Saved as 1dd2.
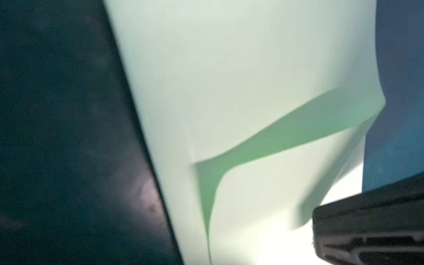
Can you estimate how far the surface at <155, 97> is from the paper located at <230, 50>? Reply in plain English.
About 20 millimeters apart.

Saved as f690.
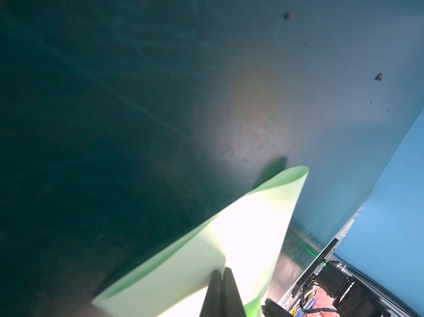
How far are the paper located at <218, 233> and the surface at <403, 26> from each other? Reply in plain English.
Approximately 143 millimeters.

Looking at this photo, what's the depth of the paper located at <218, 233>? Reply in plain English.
Around 76 millimeters.

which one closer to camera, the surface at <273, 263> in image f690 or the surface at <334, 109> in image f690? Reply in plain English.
The nearer one is the surface at <334, 109> in image f690.

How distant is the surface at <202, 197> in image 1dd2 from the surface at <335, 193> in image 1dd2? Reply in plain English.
71 millimeters

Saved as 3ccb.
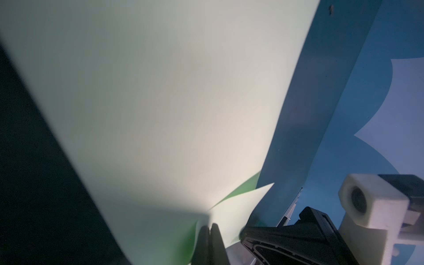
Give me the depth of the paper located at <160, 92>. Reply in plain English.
41 millimeters or so.

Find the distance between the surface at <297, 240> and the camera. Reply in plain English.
It's roughly 155 millimeters from the lens.

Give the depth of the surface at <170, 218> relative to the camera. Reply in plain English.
Approximately 67 millimeters.

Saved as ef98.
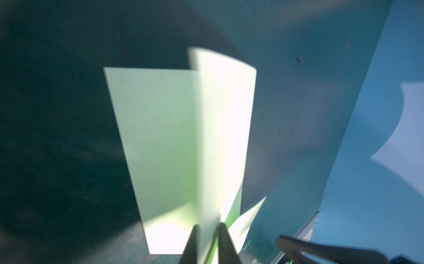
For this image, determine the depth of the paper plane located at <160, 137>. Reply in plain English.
It's 86 millimeters away.

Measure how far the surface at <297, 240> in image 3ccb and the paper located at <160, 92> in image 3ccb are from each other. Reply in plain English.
Roughly 190 millimeters in a straight line.

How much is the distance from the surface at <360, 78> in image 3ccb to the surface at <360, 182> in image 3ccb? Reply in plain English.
Estimated: 485 millimeters.

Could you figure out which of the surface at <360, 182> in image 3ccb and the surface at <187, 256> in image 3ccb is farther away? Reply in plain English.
The surface at <360, 182> in image 3ccb.

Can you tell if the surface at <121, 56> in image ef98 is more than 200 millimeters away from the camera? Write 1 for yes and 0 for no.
0

